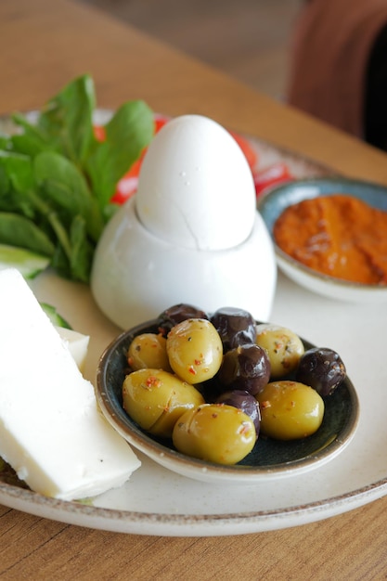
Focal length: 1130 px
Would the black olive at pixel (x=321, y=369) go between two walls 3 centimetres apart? Yes.
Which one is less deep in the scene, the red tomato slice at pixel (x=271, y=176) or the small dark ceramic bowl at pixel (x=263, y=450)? The small dark ceramic bowl is closer to the camera.
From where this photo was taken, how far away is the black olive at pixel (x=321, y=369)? The black olive at pixel (x=321, y=369) sits about 38.2 centimetres away.
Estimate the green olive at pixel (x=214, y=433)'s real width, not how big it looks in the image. 1.8 centimetres, roughly.
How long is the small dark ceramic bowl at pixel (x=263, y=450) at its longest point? I'd put the small dark ceramic bowl at pixel (x=263, y=450) at 8.1 centimetres.
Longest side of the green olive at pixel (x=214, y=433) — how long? About 2.6 centimetres.
